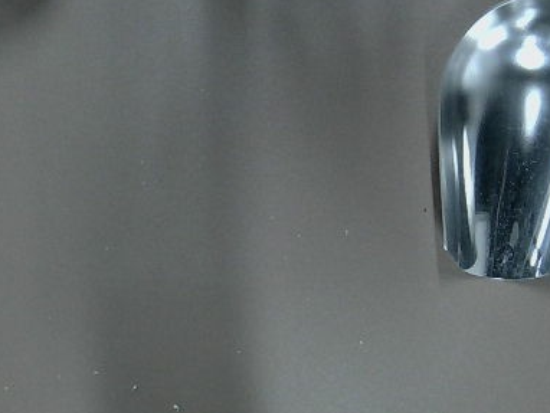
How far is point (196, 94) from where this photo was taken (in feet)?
1.276

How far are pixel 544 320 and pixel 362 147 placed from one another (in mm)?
140

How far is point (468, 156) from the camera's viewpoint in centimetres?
35.1

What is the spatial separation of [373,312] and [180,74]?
0.176 meters

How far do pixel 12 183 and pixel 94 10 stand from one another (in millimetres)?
112

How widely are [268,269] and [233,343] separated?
0.153 feet

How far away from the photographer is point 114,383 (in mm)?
381

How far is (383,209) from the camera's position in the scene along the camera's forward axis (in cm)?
37.7

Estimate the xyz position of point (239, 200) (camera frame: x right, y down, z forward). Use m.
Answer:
(-0.020, -0.003, 0.383)

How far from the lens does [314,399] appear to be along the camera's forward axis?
37.3cm

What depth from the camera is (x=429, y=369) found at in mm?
370

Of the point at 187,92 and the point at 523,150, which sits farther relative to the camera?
the point at 187,92

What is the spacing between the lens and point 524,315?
0.368 metres

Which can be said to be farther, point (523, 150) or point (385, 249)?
point (385, 249)

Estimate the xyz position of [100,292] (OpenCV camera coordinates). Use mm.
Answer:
(-102, 50, 385)

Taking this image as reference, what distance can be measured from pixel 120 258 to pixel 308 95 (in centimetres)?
14.4

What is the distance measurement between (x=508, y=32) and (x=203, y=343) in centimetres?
23.3

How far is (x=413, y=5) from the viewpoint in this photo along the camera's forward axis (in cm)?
38.3

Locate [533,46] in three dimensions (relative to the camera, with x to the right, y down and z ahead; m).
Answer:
(0.130, -0.081, 0.343)

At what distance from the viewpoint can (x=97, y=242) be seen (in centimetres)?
38.7

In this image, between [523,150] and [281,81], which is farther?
[281,81]
